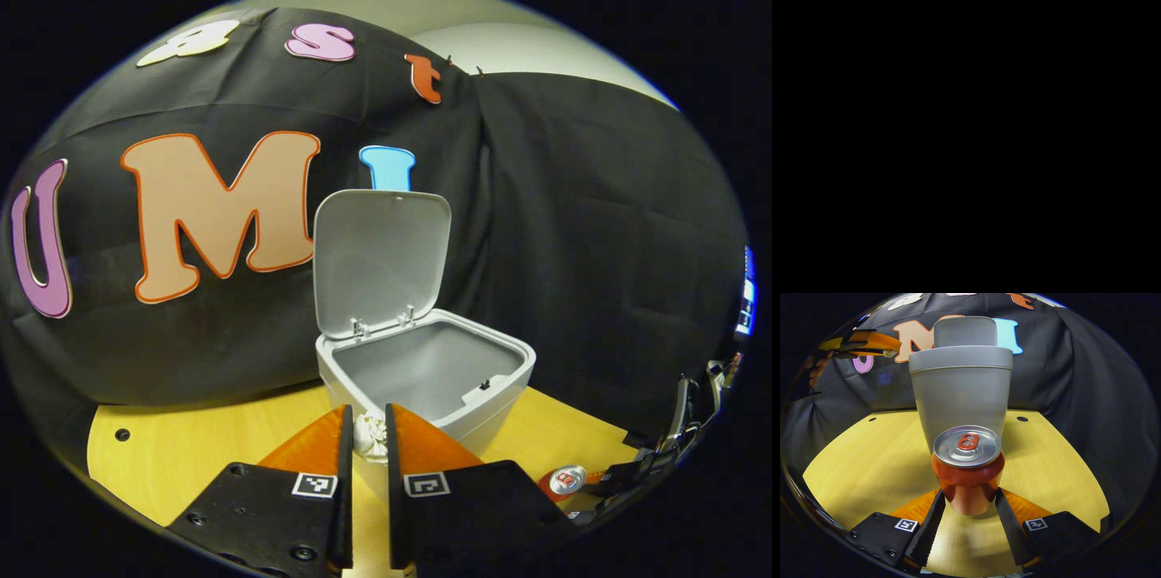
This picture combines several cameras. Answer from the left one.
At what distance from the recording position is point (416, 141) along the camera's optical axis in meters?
0.543

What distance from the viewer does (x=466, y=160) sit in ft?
2.098

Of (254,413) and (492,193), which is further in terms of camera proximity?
(492,193)

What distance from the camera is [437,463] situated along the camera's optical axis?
2.92 inches

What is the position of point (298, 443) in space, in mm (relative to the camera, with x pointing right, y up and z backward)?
(-36, -74, -85)

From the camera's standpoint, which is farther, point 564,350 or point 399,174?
point 564,350

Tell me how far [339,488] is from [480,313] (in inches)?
31.79

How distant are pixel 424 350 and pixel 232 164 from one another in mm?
461

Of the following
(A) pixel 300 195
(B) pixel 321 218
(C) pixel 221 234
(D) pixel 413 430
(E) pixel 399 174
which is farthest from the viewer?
(E) pixel 399 174

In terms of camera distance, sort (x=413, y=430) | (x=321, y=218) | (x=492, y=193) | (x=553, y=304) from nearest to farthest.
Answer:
(x=413, y=430), (x=321, y=218), (x=553, y=304), (x=492, y=193)

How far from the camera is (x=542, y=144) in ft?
1.789

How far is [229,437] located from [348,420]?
0.418 m

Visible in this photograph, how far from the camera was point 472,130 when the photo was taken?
0.641 meters

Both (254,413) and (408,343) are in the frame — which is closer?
(408,343)

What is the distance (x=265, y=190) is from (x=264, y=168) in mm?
44

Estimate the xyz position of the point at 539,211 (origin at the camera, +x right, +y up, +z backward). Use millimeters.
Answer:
(447, 254, -616)

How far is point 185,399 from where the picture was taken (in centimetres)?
34.7

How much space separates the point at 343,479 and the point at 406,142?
66.7cm

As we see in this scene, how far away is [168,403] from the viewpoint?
32.3 cm

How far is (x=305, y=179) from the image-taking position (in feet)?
1.335

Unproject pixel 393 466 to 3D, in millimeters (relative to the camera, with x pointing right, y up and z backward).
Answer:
(4, -74, -74)

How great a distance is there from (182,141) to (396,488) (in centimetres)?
48.3

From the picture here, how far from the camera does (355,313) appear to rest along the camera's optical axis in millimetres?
313
